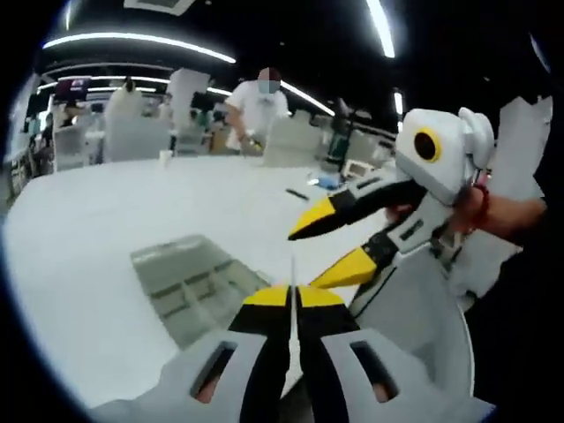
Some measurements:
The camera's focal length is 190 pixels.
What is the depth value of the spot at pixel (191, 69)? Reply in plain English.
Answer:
Close to 361.2 cm.
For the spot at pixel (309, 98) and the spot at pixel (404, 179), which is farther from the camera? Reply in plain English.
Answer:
The spot at pixel (309, 98) is more distant.
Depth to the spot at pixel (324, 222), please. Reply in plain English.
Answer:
Maybe 16.0 cm.
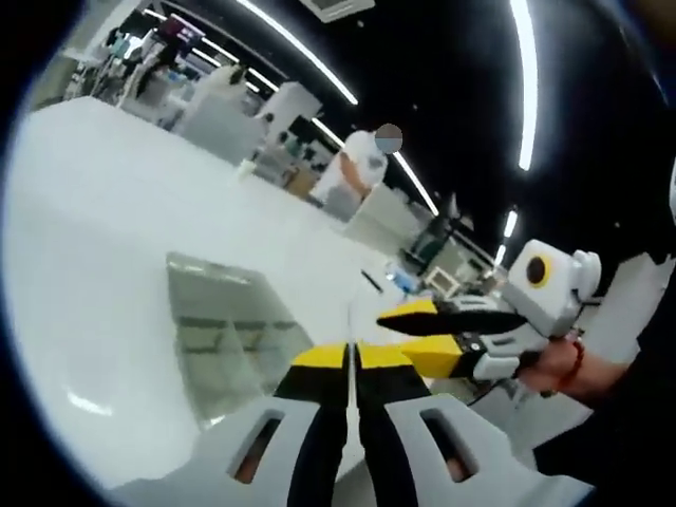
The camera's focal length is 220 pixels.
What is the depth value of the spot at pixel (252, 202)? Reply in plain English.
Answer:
Close to 71.0 cm.
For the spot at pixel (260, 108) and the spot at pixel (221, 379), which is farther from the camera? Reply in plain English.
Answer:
The spot at pixel (260, 108) is more distant.
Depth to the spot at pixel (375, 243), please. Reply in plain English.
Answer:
Maybe 151.1 cm.
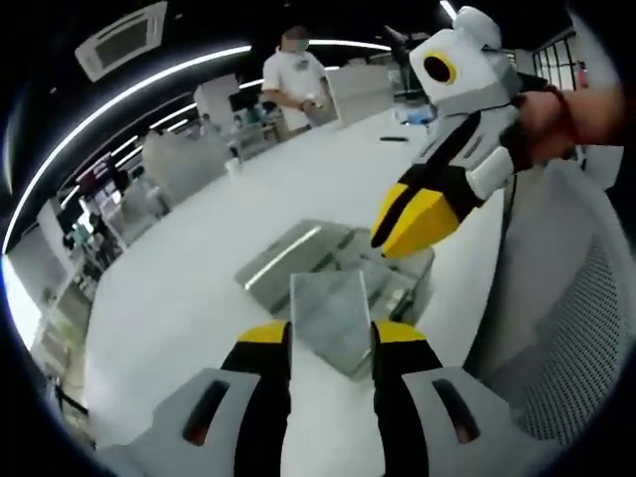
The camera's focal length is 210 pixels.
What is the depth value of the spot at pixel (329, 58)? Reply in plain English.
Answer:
Close to 370.3 cm.
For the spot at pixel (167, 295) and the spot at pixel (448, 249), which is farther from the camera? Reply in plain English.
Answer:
The spot at pixel (167, 295) is more distant.
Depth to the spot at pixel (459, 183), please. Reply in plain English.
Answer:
Maybe 9.7 cm.
